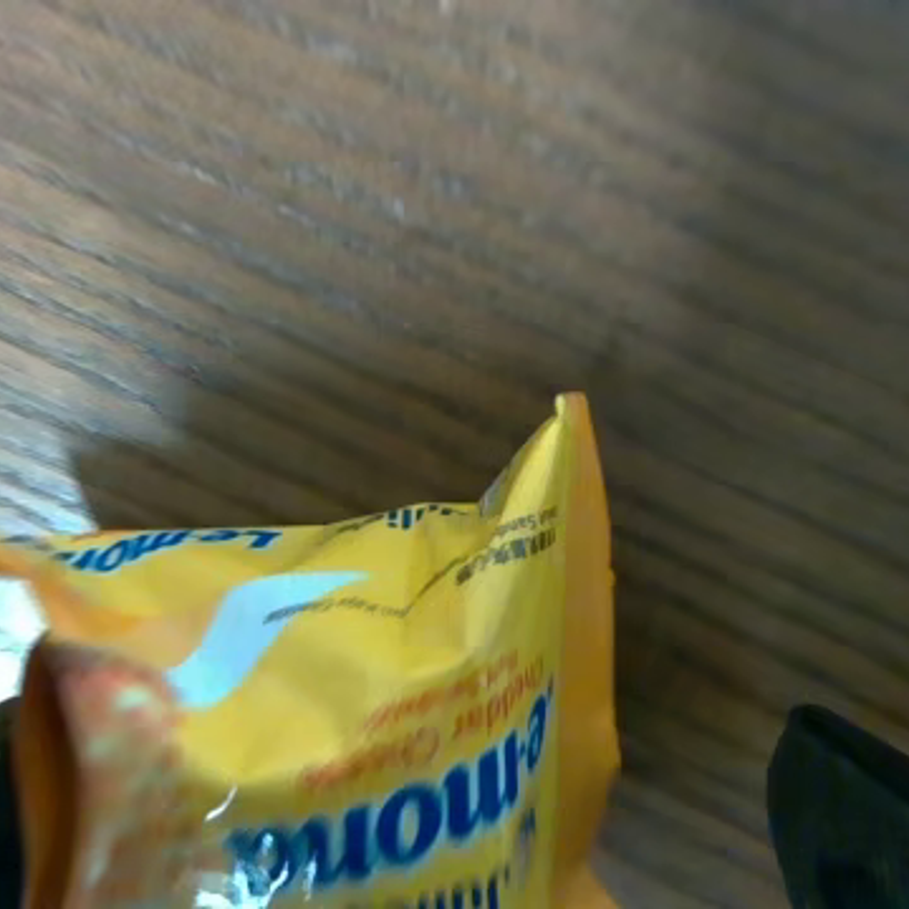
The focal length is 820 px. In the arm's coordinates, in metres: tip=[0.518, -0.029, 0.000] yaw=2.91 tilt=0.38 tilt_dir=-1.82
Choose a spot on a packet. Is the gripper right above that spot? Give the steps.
Packet: at (316, 736)
Going straight down, the gripper lands at: (402, 746)
Offset right in the picture ≈ -0.007 m
Offset up in the picture ≈ 0.014 m
Picture right, in the arm's axes = (cos(yaw), sin(yaw)) = (cos(2.91), sin(2.91)) = (-0.973, 0.230)
Picture up, in the arm's axes = (-sin(yaw), cos(yaw)) = (-0.230, -0.973)
Move = offset right × picture right + offset up × picture up = -0.007 × (-0.973, 0.230) + 0.014 × (-0.230, -0.973) = (0.004, -0.015) m
Goal = tip + move = (0.518, -0.029) + (0.004, -0.015) = (0.522, -0.044) m
Distance to move = √(0.004² + (-0.015)²) = 0.016 m
Lined up (within 0.02 m)? 0.016 < 0.02, so yes
